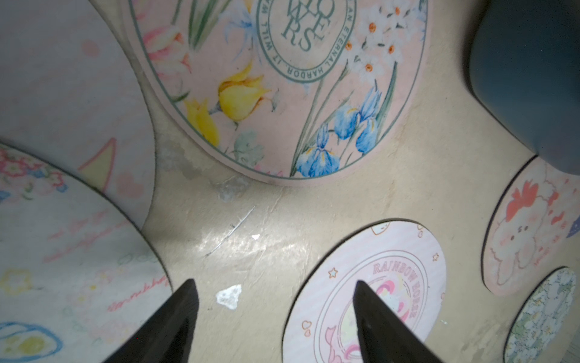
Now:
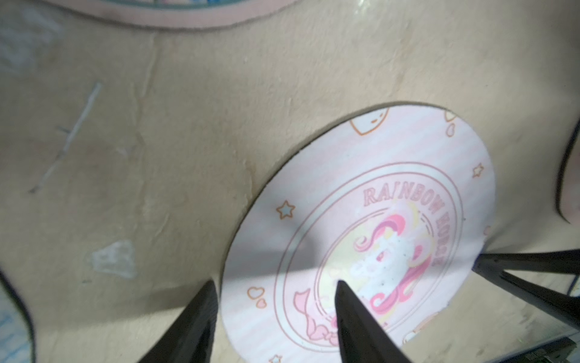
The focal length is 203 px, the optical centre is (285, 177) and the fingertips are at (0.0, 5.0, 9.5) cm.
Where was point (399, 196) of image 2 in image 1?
[392, 269]
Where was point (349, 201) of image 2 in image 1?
[365, 270]
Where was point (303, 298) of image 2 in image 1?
[331, 332]
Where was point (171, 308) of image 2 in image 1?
[247, 331]
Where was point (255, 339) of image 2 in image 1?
[297, 360]
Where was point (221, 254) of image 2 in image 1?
[289, 297]
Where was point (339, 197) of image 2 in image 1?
[360, 267]
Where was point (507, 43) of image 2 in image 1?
[440, 190]
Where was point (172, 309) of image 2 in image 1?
[247, 331]
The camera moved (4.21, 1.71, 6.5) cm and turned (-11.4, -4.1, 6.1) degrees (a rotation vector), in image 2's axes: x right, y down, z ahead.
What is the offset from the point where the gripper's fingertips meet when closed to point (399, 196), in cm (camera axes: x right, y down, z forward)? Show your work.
Match in image 1: (392, 269)
Lens distortion: small, but non-square pixels can throw off triangulation
Depth by eye: about 9.9 cm
Right of the camera = (x - centre x) * depth / focal length = (399 - 285) * 9.9 / 203 = 5.6 cm
Down from the camera = (y - centre y) * depth / focal length = (196 - 177) * 9.9 / 203 = 0.9 cm
Offset = (right, down, depth) - fingertips = (5.6, 0.9, 9.9) - (0.0, 5.0, 9.5) = (5.6, -4.1, 0.4) cm
Between the fingers? no
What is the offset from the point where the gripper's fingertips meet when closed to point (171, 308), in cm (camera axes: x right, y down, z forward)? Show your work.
Match in image 1: (247, 331)
Lens distortion: small
With the camera's turn undone = (247, 331) rotated by (11.4, 4.1, -6.1) degrees = (278, 276)
Parallax in x = 278 - 171 = 107 px
Pixels from centre = 278 - 285 = -7 px
Depth = (focal length * move right - pixels from centre * move ahead) / parallax = (203 * 4.21 - (-7) * 6.5) / 107 = (854.63 - (-45.5)) / 107 = 900.13 / 107 = 8.4 cm
Right of the camera: about -4.7 cm
Down from the camera: about 5.1 cm
Offset = (right, down, depth) - fingertips = (-4.7, 5.1, 8.4) - (0.0, 5.0, 9.5) = (-4.7, 0.1, -1.1) cm
Between the fingers? maybe
